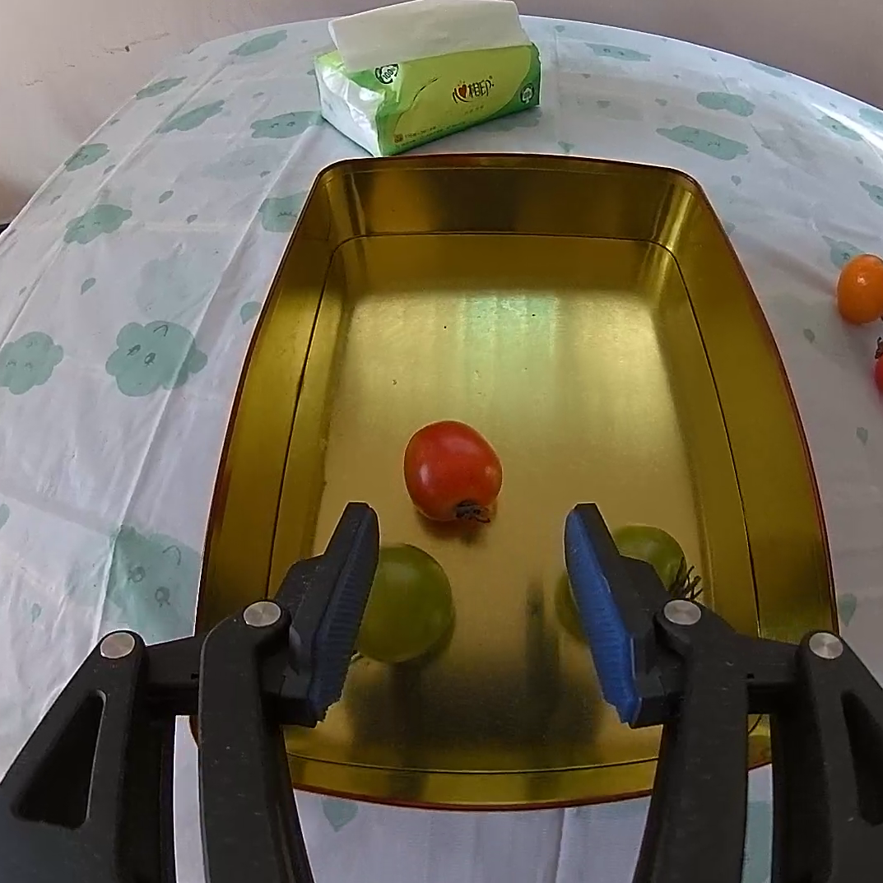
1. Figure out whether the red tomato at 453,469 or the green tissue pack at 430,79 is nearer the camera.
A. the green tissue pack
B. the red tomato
B
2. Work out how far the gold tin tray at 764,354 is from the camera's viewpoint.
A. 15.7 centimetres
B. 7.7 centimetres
A
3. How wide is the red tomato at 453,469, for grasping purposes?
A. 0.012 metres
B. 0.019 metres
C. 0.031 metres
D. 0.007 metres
C
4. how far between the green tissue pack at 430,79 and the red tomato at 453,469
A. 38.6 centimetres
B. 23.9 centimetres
B
